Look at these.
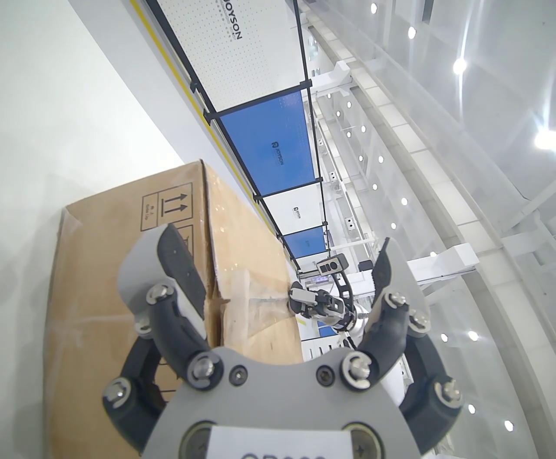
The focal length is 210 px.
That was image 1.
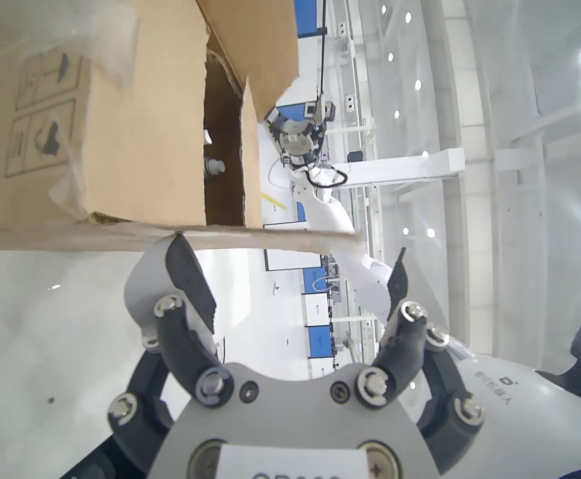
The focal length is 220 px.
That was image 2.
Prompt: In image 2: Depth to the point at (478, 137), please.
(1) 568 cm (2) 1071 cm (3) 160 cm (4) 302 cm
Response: 1

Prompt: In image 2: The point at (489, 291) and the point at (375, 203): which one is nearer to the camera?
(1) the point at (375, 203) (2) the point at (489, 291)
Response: 2

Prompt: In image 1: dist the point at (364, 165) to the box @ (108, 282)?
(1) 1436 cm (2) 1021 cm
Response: 2

